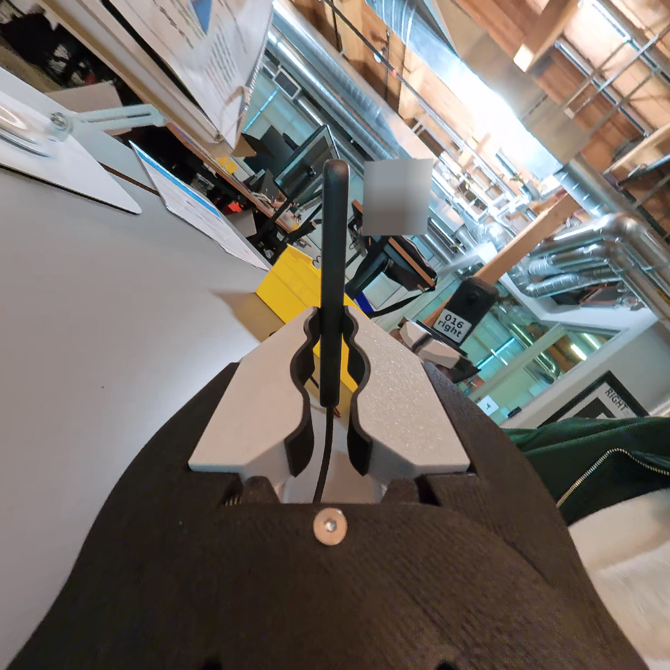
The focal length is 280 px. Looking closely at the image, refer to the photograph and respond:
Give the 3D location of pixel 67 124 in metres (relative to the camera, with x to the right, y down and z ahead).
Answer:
(-0.308, -0.242, 0.324)

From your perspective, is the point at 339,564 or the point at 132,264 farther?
the point at 132,264

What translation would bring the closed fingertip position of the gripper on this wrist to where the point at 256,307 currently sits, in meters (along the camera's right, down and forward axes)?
(-0.126, -0.030, 0.299)

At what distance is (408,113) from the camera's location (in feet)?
14.629

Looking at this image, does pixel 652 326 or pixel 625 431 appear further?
pixel 652 326

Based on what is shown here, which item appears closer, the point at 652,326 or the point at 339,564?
the point at 339,564

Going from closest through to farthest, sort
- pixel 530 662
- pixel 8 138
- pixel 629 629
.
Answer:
pixel 530 662, pixel 629 629, pixel 8 138

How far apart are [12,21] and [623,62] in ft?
18.196

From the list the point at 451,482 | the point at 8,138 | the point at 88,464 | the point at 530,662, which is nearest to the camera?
the point at 530,662

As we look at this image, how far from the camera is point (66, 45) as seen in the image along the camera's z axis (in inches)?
119.83

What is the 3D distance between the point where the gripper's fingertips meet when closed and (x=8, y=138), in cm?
34.3

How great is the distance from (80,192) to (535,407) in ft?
11.314

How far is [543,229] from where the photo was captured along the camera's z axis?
8.932ft

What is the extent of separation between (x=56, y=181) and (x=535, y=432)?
65.4 cm

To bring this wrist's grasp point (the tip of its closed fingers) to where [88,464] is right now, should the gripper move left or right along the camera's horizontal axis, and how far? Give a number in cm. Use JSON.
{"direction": "left", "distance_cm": 10.9}

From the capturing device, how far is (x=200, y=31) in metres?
0.261

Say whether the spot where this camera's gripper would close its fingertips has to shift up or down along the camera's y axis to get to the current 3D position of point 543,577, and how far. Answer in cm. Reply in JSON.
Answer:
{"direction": "down", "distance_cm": 5.5}

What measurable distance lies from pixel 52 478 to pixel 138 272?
0.206 m

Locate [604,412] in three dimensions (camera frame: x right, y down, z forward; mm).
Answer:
(777, 223, 812)

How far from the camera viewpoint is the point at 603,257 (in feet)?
7.569

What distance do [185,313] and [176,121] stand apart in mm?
208

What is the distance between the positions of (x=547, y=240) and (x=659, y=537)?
3.321 metres

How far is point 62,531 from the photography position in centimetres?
10.4

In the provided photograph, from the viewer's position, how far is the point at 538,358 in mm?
4155

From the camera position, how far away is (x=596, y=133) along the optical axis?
258.8cm

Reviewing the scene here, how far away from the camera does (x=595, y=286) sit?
11.279 feet

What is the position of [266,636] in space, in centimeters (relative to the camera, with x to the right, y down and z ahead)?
(-0.9, 4.2, 3.9)
